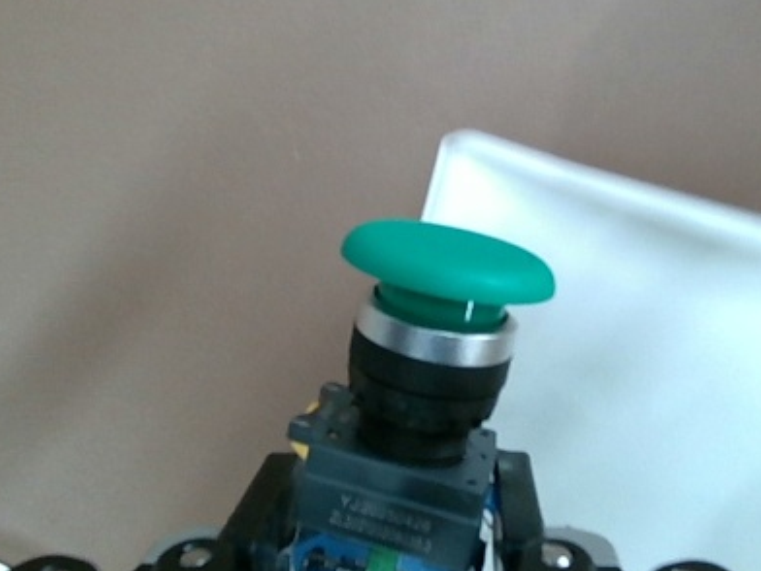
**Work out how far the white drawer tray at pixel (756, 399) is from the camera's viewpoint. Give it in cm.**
Roughly 29.1cm

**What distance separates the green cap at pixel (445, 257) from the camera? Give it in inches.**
Roughly 5.3in

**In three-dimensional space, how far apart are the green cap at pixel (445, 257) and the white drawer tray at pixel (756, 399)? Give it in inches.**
Roughly 8.1in

